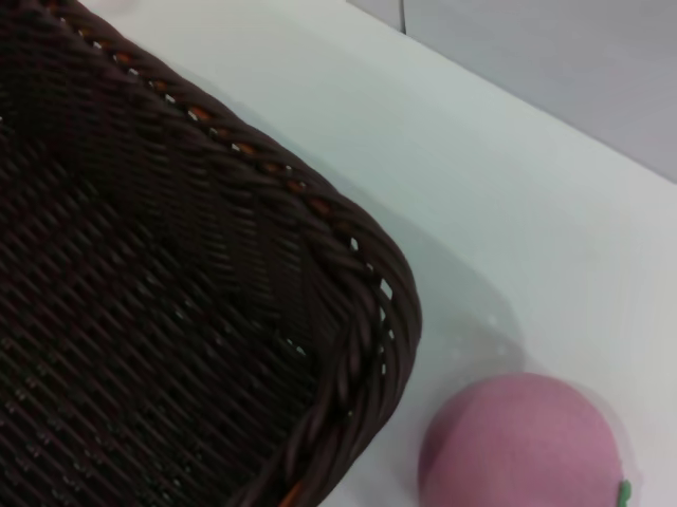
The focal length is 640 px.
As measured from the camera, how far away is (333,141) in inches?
12.13

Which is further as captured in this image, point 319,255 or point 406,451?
point 406,451

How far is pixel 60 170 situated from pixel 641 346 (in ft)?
0.874

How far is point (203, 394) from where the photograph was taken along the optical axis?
25.3cm

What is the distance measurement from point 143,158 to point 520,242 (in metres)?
0.155

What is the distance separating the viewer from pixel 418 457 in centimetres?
23.6

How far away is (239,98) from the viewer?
328 millimetres

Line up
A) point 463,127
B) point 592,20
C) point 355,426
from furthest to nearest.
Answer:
1. point 463,127
2. point 592,20
3. point 355,426

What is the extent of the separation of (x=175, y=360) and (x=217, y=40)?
0.182 meters

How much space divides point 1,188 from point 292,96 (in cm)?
14.5

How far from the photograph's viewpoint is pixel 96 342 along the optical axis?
26.9 centimetres

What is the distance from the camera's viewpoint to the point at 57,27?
0.231 meters

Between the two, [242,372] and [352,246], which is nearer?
[352,246]

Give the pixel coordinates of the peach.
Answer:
(518, 444)

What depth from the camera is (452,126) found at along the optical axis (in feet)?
0.991

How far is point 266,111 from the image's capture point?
0.322 m

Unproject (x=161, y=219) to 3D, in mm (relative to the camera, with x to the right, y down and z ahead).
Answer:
(-78, -15, 273)

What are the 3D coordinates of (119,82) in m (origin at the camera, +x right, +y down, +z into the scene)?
(-0.076, -0.058, 0.216)
